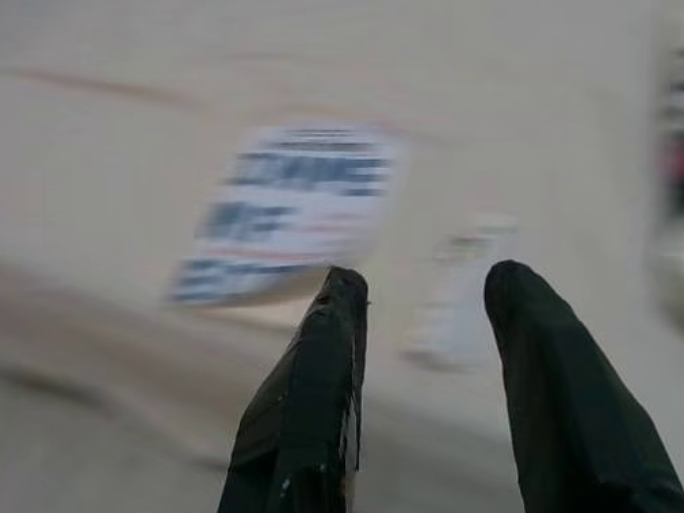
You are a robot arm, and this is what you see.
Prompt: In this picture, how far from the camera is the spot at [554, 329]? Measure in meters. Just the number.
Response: 0.077

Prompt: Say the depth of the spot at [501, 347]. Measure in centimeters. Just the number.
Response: 9.7

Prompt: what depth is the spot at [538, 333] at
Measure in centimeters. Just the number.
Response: 7.8

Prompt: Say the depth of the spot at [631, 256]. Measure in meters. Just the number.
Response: 0.286

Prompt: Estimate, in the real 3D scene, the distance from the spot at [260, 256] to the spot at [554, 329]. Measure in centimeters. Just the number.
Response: 22.2

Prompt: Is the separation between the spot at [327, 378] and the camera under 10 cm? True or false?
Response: true

